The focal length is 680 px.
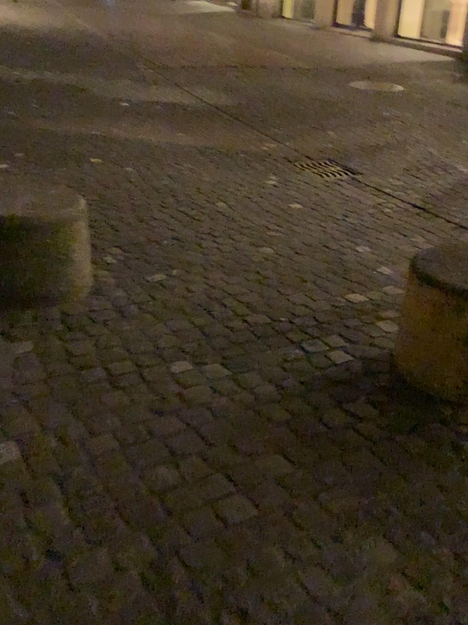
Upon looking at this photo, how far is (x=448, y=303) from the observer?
2232 mm

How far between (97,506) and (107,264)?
1.69 m

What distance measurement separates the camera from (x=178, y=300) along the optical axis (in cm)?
303

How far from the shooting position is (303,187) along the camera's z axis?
189 inches

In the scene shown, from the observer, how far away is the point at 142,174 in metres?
4.86

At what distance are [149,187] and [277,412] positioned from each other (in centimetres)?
274

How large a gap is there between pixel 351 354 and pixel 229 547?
1.14 metres

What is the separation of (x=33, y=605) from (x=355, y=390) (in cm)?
129

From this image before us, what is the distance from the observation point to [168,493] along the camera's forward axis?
1854mm

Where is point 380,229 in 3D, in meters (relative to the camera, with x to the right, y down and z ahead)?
(0.88, -0.50, 4.08)

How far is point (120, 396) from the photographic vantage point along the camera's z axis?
7.52 ft

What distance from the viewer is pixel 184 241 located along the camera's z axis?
3.72 meters

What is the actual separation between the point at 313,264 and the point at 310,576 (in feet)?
6.95

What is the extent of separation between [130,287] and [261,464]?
140 centimetres

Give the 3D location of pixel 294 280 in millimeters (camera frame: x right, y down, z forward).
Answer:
(293, -155, 3310)

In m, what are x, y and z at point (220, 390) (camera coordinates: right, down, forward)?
(-0.05, 0.27, 2.35)

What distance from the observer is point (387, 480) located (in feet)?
6.35

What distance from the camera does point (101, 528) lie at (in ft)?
5.66
